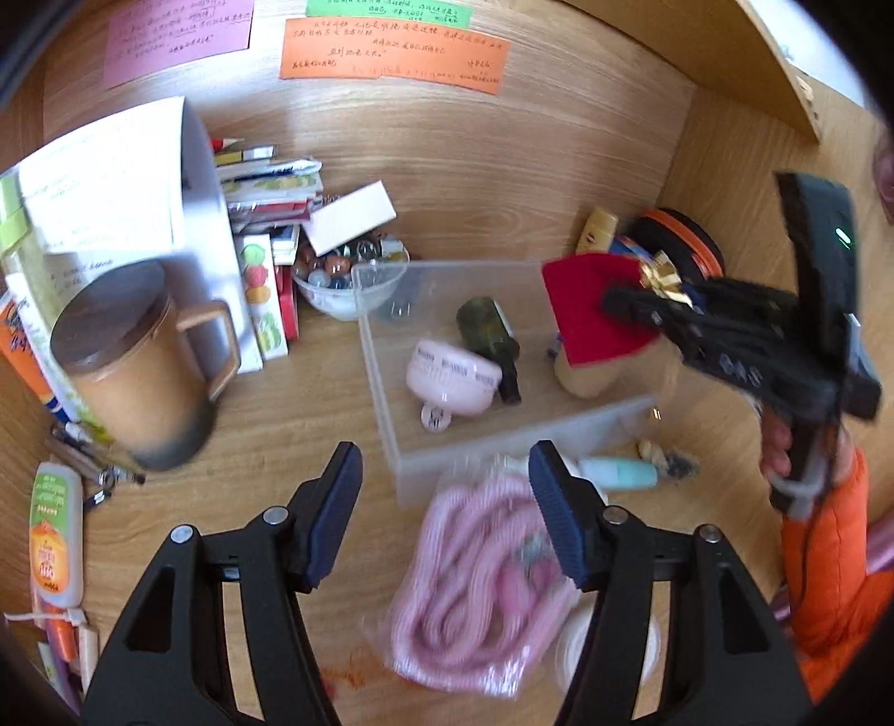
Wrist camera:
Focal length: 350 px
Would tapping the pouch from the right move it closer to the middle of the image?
yes

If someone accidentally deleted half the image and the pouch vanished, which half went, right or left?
right

